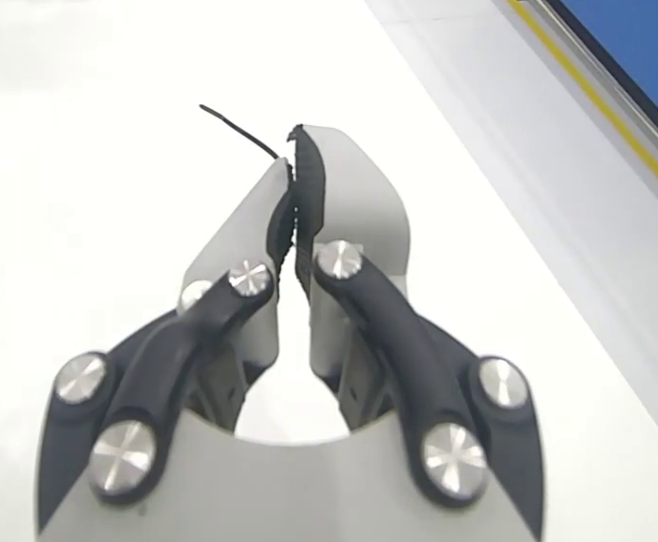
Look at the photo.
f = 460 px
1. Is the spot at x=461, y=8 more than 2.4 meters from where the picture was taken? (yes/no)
no
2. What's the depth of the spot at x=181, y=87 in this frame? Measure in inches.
approx. 14.9 inches
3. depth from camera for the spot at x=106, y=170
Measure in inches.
approx. 13.0 inches
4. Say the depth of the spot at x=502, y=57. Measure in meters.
approx. 1.763 meters
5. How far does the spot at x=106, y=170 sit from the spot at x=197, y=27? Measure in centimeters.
approx. 20.0 centimeters
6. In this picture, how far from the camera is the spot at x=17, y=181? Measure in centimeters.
approx. 29.9 centimeters
